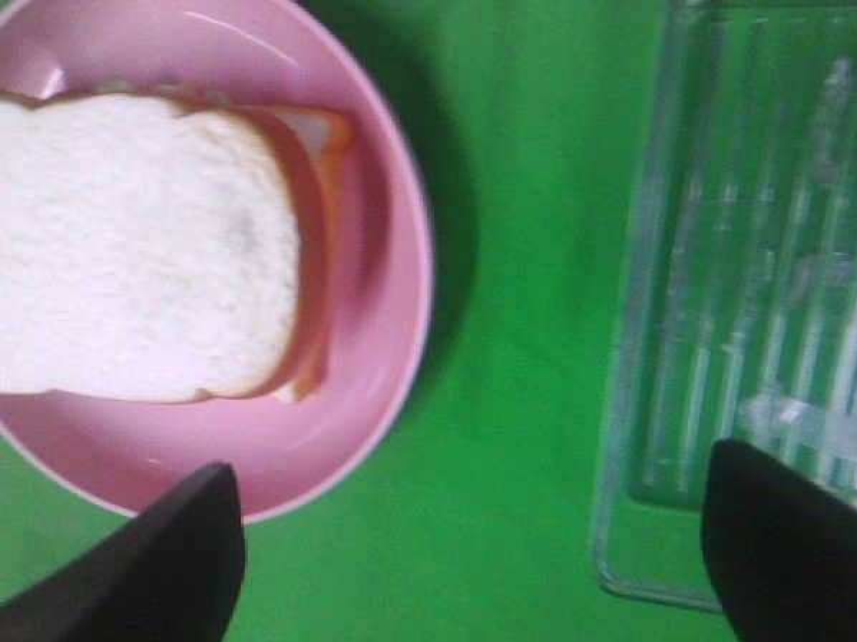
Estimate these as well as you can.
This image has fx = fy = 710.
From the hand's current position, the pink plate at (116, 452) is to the left.
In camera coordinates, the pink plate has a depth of 29.9 centimeters.
